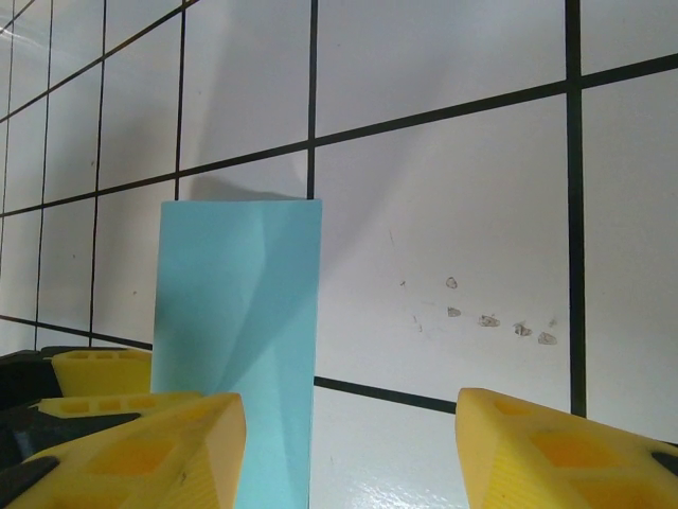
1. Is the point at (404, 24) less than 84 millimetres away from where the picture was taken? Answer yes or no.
No
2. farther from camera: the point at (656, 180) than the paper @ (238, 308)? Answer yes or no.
No
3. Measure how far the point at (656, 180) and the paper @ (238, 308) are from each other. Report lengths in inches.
6.5 inches
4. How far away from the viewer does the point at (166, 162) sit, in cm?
24.6 centimetres
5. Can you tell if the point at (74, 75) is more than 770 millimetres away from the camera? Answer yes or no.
No
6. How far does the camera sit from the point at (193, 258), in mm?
212 millimetres
